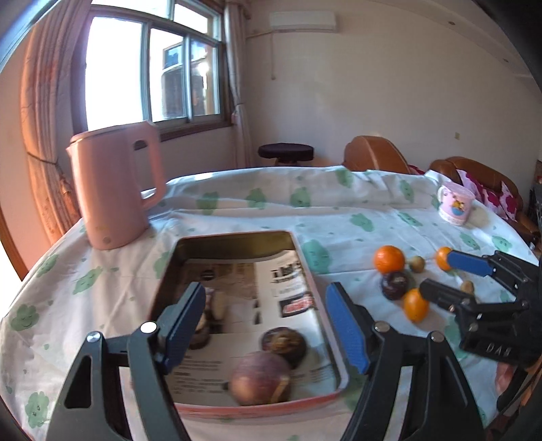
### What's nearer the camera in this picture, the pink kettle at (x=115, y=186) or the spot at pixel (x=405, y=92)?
The pink kettle at (x=115, y=186) is closest.

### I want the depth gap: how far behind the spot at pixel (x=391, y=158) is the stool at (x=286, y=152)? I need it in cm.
By about 79 centimeters.

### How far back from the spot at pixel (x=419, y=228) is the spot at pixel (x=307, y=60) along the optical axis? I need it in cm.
The spot at pixel (x=307, y=60) is 145 centimeters farther back.

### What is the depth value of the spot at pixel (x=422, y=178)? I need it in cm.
The depth is 45 centimeters.

